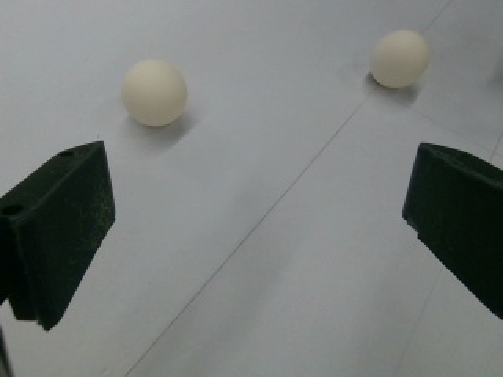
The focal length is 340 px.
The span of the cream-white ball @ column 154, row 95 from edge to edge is 3.7 cm.
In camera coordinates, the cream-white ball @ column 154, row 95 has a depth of 19.5 cm.
